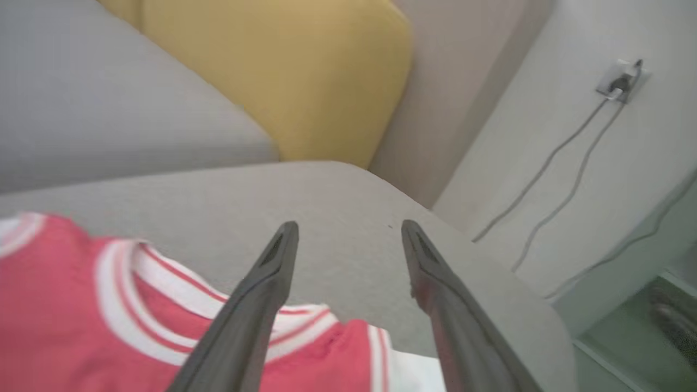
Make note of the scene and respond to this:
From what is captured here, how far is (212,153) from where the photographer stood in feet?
1.58

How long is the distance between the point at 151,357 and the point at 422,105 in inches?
30.12

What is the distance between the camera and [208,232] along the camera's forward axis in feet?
0.79

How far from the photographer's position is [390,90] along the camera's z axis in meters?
0.71

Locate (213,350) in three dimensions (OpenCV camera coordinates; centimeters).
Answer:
(-3.0, 3.1, 5.7)

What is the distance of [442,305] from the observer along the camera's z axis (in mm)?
73

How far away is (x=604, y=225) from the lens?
747 millimetres

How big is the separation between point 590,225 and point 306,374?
99.0 cm

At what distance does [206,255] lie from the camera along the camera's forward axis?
218 millimetres

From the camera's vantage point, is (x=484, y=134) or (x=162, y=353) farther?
(x=484, y=134)

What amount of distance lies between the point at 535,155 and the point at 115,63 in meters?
1.12

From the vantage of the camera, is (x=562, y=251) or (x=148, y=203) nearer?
(x=148, y=203)

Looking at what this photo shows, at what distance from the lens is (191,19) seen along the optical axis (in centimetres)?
78.6

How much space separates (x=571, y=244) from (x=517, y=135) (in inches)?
15.41

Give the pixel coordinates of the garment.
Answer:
(66, 315)

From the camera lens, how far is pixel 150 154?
400 mm

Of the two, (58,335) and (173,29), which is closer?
(58,335)

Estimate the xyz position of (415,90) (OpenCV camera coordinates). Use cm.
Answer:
(18.5, -32.9, 73.7)
